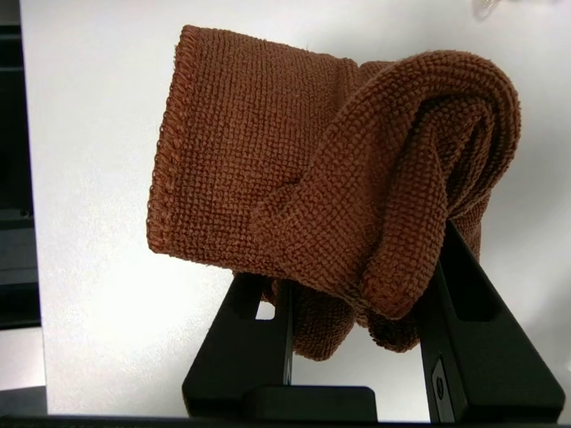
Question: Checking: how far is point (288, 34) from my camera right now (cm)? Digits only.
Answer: 24.7

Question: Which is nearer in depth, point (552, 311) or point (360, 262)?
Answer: point (360, 262)

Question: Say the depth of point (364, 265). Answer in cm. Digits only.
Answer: 8.9

